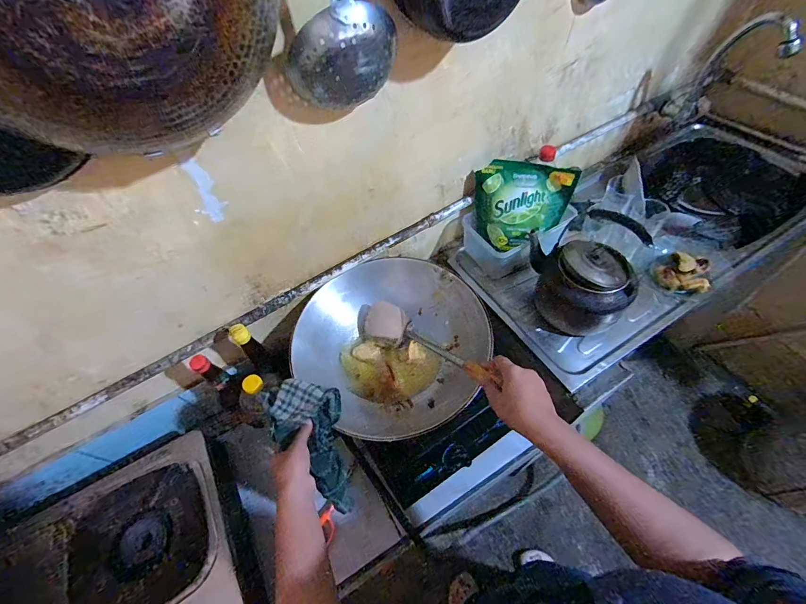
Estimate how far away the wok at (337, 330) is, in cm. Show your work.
Edges: (290, 349), (493, 349)
Real span ≈ 41.2 cm
Apparent span = 493 − 290 = 203 px
Focal length ≈ 370 px
Distance from the camera = focal length × real span / apparent span = 370 × 41.2 / 203 = 75.1 cm
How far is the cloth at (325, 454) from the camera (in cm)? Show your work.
Edges: (330, 387), (341, 514)
Real span ≈ 20.4 cm
Apparent span = √((341 − 330)² + (514 − 387)²) = 127 px
Distance from the camera = focal length × real span / apparent span = 370 × 20.4 / 127 = 59.4 cm
